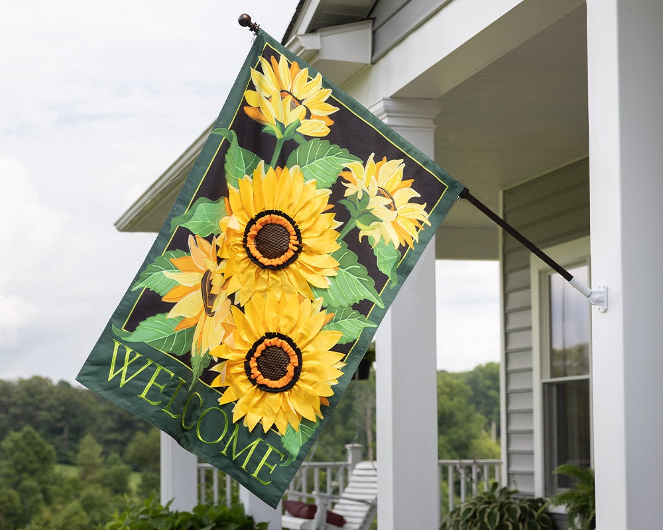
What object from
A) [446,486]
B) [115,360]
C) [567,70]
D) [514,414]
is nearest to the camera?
[115,360]

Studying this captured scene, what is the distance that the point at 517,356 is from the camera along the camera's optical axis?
759 centimetres

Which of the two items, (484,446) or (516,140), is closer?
(516,140)

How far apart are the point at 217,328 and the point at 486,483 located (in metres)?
5.63

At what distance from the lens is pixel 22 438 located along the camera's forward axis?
82.3 ft

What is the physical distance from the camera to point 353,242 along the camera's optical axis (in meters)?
3.21

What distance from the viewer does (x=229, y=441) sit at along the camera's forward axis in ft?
10.0

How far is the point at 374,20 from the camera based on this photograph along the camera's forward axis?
187 inches

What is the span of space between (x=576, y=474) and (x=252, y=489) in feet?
11.5

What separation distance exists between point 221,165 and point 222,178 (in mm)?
43

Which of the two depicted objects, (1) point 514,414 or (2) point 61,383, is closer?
(1) point 514,414

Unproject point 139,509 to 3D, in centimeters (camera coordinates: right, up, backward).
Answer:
(-145, -185, -702)

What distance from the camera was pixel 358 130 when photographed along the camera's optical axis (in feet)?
10.6

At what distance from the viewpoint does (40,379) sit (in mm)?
27531

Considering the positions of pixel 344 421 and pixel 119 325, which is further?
pixel 344 421

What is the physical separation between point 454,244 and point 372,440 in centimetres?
1828

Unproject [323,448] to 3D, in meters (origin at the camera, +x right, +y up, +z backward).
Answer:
(-0.21, -5.07, -25.67)

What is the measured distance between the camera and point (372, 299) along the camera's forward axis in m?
3.15

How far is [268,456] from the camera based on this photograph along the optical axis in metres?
3.04

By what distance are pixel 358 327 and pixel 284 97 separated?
830 millimetres

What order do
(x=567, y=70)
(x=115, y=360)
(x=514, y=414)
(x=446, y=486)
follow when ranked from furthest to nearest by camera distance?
(x=446, y=486), (x=514, y=414), (x=567, y=70), (x=115, y=360)

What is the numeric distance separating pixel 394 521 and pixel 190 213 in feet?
6.56

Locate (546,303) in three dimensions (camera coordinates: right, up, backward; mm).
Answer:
(1675, -302, -7254)
